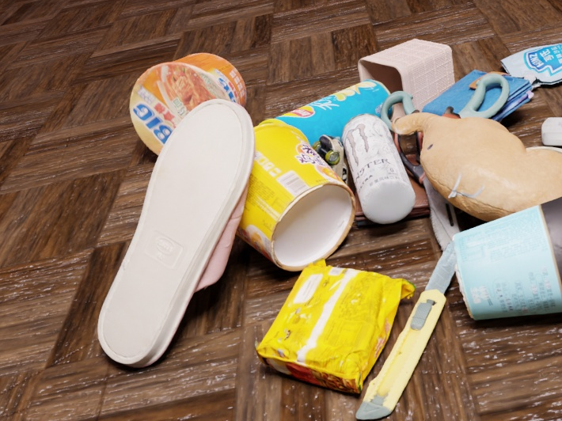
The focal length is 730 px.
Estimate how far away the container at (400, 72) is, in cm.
103.8
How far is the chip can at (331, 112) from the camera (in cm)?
93.0
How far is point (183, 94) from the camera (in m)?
0.991
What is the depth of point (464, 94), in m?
0.942
